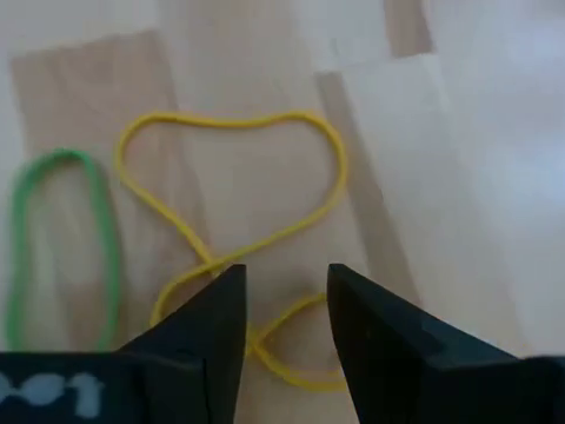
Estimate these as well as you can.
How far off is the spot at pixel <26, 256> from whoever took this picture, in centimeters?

10.4 centimeters.

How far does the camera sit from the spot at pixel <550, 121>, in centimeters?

13.8 centimeters.

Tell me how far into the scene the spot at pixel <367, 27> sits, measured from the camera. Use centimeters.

13.2 centimeters.

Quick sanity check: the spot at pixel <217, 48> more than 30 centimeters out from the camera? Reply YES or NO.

NO.

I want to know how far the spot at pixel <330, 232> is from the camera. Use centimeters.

12.0 centimeters.

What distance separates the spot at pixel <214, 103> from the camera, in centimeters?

12.0 centimeters.

